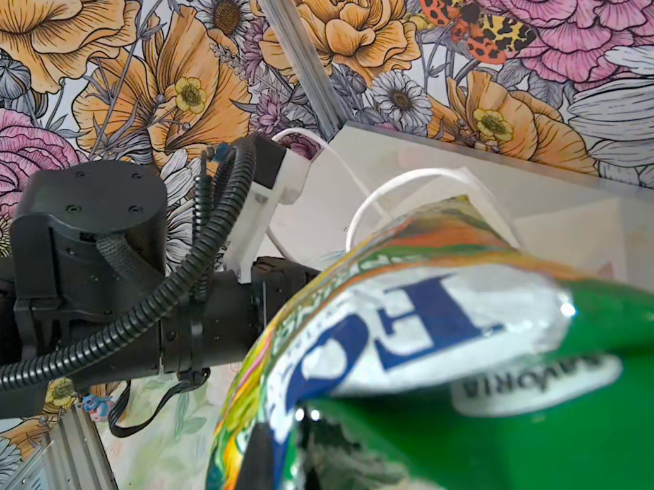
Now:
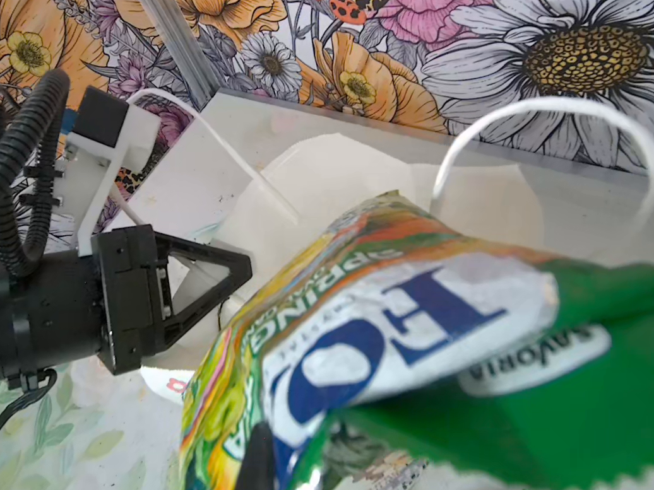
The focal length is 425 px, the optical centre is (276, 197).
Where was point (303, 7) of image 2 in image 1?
[438, 48]
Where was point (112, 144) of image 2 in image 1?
[270, 185]
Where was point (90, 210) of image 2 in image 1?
[252, 242]
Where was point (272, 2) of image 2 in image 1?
[406, 43]
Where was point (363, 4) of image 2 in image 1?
[503, 45]
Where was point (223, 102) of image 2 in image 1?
[349, 134]
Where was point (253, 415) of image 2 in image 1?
moved
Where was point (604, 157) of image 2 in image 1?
out of view
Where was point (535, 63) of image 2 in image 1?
out of view
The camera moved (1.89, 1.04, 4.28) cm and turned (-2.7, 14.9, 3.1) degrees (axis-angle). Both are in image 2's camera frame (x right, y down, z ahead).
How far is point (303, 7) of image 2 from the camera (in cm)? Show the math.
Same point in image 1: (438, 48)
Lens distortion: small, but non-square pixels can throw off triangulation
Estimated depth ≈ 58.0 cm
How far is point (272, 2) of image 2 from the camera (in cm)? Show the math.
Same point in image 1: (406, 43)
Lens distortion: small, but non-square pixels can throw off triangulation
Estimated depth ≈ 60.4 cm
